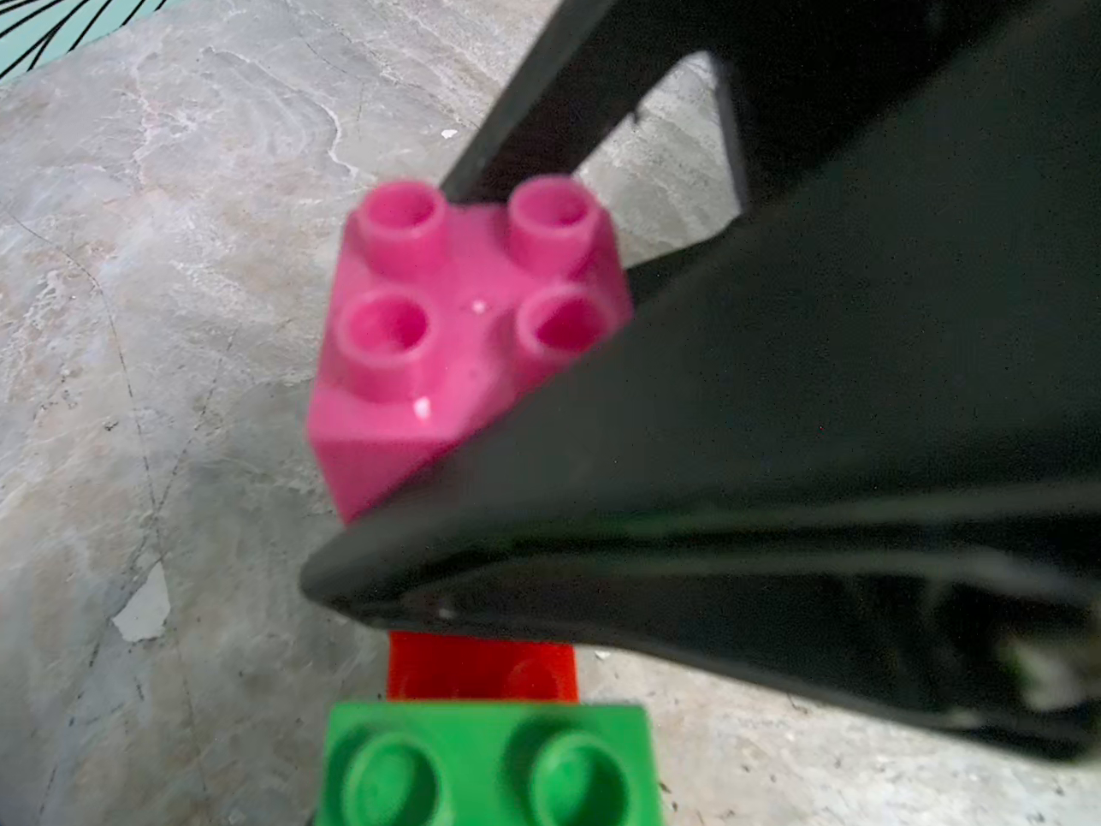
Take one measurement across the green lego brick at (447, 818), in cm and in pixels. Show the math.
True span ≈ 3.1 cm
Edges: (317, 818), (661, 818)
Span in the image = 661 − 317 = 344 px
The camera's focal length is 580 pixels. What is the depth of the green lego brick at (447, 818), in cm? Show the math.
Depth = focal length × true span / span in the image = 580 × 3.1 / 344 = 5.2 cm
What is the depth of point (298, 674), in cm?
15.1
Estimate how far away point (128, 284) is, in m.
0.236
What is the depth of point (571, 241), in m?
0.060
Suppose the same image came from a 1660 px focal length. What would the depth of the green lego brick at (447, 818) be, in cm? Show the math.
Depth = focal length × true span / span in the image = 1660 × 3.1 / 344 = 15.0 cm
